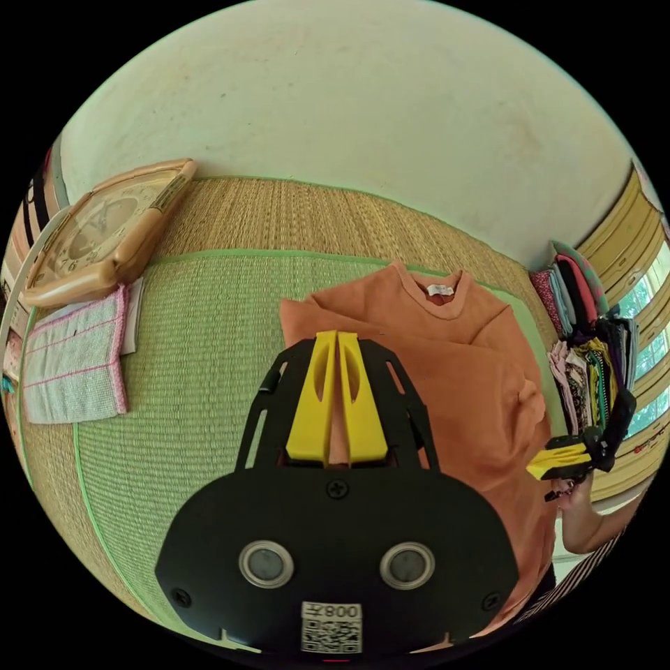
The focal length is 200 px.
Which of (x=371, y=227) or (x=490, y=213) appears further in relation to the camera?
(x=490, y=213)

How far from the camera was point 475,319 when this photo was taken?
14.60 inches

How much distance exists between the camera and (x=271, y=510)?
4.1 cm

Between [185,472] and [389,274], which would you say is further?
[389,274]

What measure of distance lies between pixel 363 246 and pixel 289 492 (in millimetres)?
389

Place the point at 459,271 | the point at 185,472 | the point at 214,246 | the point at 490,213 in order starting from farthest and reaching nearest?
the point at 490,213
the point at 459,271
the point at 214,246
the point at 185,472

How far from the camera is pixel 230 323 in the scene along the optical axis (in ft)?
0.719

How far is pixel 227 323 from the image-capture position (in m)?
0.218

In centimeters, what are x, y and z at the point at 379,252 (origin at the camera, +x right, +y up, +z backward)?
(8.0, 17.4, -36.0)

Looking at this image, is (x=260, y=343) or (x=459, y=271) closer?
(x=260, y=343)

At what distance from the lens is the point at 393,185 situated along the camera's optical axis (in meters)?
0.453

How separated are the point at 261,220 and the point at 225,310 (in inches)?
7.93

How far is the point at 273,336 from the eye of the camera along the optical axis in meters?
0.230

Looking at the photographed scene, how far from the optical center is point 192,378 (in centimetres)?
18.1

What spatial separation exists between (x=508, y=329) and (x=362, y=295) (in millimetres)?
419

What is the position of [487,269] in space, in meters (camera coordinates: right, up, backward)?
(0.530, 0.257, -0.551)

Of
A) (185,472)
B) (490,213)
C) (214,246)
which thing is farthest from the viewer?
(490,213)

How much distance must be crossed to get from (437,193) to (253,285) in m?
0.635

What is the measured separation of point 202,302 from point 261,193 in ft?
0.984

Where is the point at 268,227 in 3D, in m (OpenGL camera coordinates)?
(-0.125, 0.201, -0.301)

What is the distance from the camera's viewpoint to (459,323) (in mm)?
345

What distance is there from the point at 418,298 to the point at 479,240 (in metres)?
0.713

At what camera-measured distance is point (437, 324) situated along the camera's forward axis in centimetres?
32.1
